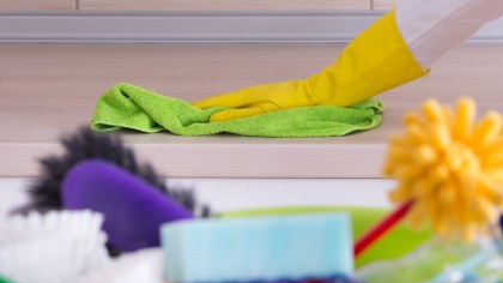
how far is it the yellow rubber glove at (x=334, y=80) to the green microfiber cloth at (x=197, y=120)
Measure in metres. 0.2
By how much does the camera's distance to the green microfiber cloth at (x=197, y=120) exceed its distance to point (x=59, y=221) (metres)? 1.1
Estimate the true distance between point (x=18, y=145) and point (x=326, y=86). Measure in metres. 0.4
Is point (x=326, y=86) nearer to the point the photo was taken from than point (x=224, y=228)? Nope.
